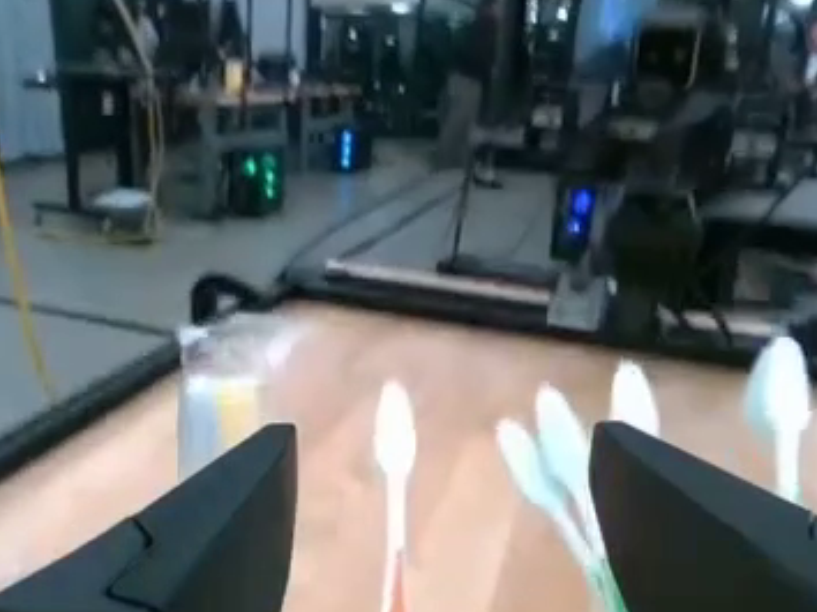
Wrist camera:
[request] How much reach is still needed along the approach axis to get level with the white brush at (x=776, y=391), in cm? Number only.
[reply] 11.9
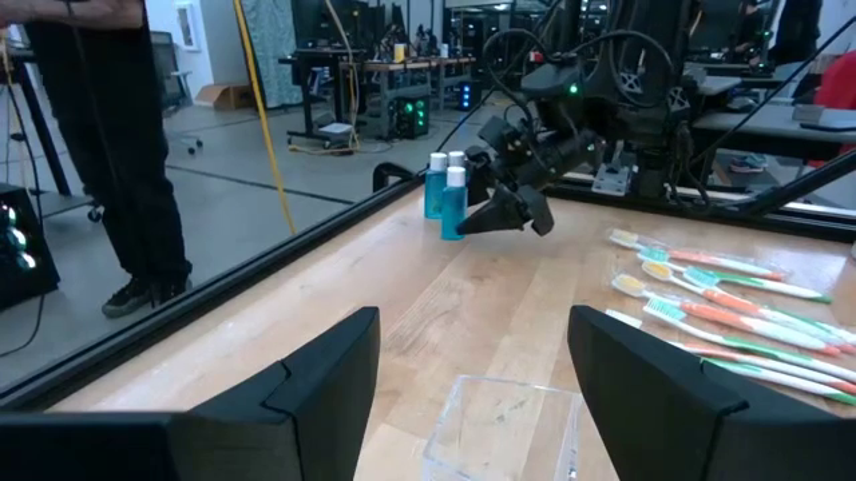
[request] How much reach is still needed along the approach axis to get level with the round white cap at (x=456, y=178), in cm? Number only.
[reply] 42.3
